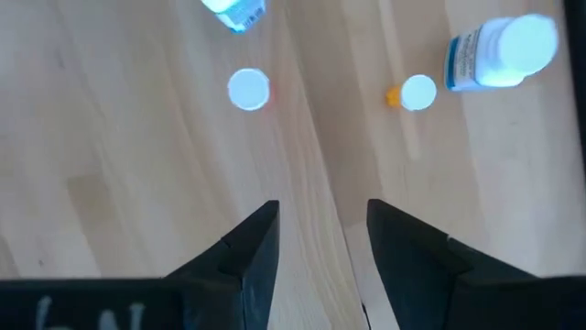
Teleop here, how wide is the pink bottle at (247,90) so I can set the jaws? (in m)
0.028 m.
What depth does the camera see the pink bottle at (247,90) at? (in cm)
19.4 cm.
